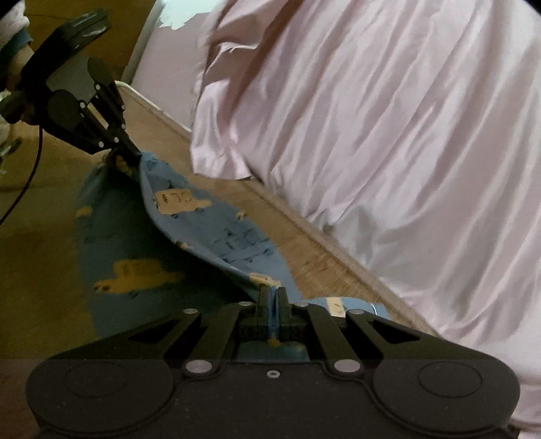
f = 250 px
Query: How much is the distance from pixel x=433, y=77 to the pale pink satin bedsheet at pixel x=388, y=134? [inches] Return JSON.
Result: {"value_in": 6.5}
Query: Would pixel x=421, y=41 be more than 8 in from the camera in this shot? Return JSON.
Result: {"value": true}
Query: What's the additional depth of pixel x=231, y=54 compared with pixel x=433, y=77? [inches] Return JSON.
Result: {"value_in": 3.4}
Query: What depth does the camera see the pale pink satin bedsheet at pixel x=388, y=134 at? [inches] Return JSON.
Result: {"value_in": 17.3}
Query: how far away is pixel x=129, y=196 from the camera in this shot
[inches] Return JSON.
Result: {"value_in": 12.2}
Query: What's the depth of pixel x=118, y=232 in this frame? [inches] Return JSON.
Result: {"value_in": 9.9}
